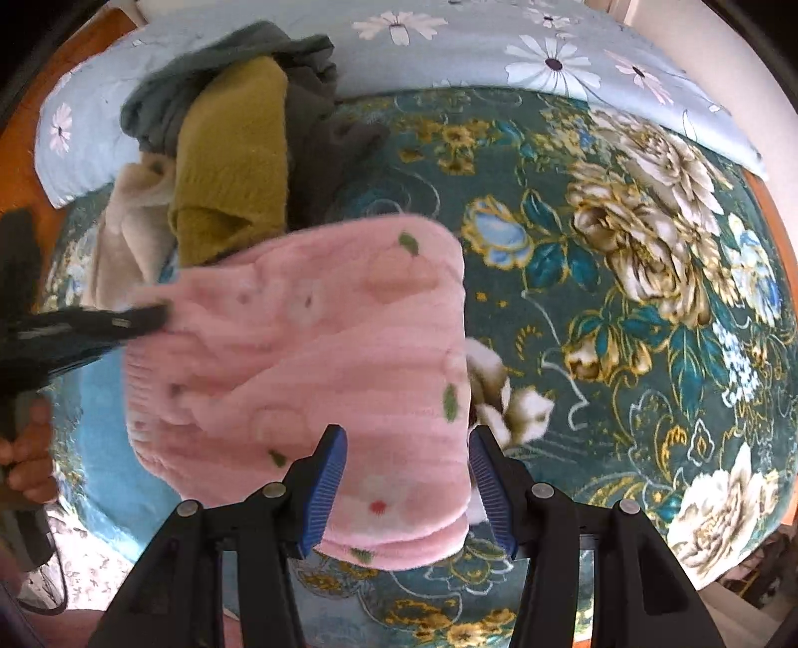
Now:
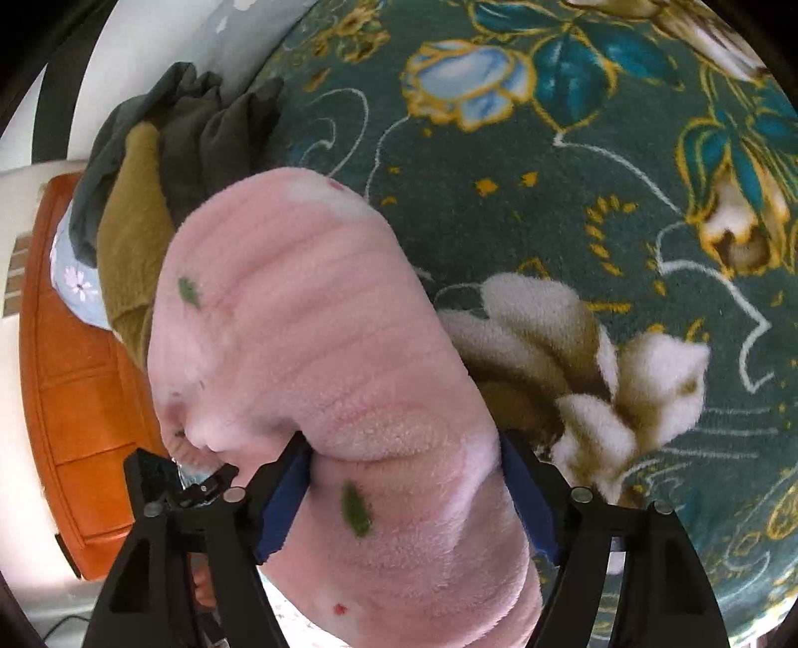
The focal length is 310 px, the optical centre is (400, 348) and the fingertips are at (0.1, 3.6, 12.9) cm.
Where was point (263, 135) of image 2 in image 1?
[354, 160]
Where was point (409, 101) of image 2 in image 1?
[464, 226]
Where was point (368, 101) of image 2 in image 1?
[440, 205]
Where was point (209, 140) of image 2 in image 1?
[335, 138]
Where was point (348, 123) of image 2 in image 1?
[420, 208]
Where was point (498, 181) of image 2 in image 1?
[487, 297]
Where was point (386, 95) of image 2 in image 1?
[452, 210]
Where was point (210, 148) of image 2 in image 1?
[336, 144]
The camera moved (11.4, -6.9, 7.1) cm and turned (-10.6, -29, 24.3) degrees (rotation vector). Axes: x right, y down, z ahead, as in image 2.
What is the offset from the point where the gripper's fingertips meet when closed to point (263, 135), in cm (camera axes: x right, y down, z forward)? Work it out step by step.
Match in image 1: (354, 160)
Lens distortion: too large to triangulate
Depth by eye ≈ 20.3 cm
Right of the camera ≈ -12.0 cm
Down from the camera ≈ -18.6 cm
Offset = (right, down, depth) − fingertips = (-12.0, -18.6, 20.3) − (0.1, 3.6, 12.9) = (-12.1, -22.2, 7.4) cm
Would closing now pinch that exact spot? no
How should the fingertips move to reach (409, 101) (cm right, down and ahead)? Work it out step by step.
Match in image 1: (464, 226)
Lens distortion: noticeable, but triangulation still works here
Corrected for the turn = (464, 226) rotated by (10.6, 29, -24.3) degrees = (579, 51)
Parallax in x = 579 − 409 = 170 px
Pixels from centre = 579 − 400 = 179 px
Depth = (focal length × move right − pixels from centre × move ahead) ÷ parallax = (310 × 11.4 − 179 × 7.1) ÷ 170 = (3534 − 1270.9) ÷ 170 = 2263.1 ÷ 170 = 13.3 cm
Right of the camera ≈ 0.5 cm
Down from the camera ≈ -13.8 cm
Offset = (right, down, depth) − fingertips = (0.5, -13.8, 13.3) − (0.1, 3.6, 12.9) = (0.4, -17.4, 0.4) cm
Would closing now pinch that exact spot? no
